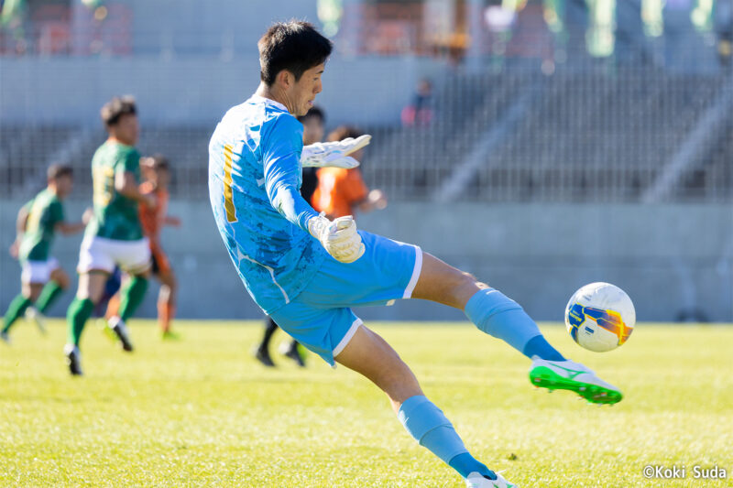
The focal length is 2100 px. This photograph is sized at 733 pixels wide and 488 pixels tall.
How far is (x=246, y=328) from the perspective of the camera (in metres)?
34.5

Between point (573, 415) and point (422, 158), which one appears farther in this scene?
point (422, 158)

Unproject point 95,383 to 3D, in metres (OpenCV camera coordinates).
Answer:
(-2.13, 1.10, 16.50)

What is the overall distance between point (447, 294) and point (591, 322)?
63 centimetres

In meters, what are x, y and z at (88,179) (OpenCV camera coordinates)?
(-6.06, -1.40, 45.72)

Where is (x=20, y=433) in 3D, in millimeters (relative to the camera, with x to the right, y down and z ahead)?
(-1900, 1042, 11516)

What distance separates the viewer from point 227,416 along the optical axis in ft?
43.1

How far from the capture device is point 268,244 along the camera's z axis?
806 centimetres

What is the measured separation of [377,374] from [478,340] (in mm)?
20711

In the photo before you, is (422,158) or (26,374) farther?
(422,158)

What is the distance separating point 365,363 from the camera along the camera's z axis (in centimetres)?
817

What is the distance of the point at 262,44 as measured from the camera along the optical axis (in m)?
8.30

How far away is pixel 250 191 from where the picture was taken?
317 inches

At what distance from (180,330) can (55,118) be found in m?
19.4

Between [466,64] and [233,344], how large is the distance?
2696 centimetres

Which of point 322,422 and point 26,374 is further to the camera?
point 26,374

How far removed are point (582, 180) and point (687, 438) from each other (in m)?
32.1

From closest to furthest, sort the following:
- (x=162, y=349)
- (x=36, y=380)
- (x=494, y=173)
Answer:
(x=36, y=380) → (x=162, y=349) → (x=494, y=173)

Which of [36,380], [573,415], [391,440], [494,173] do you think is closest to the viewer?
[391,440]

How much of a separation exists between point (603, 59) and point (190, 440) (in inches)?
1556

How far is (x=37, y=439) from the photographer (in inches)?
437

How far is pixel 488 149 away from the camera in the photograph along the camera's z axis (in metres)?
45.9

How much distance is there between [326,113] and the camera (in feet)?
161
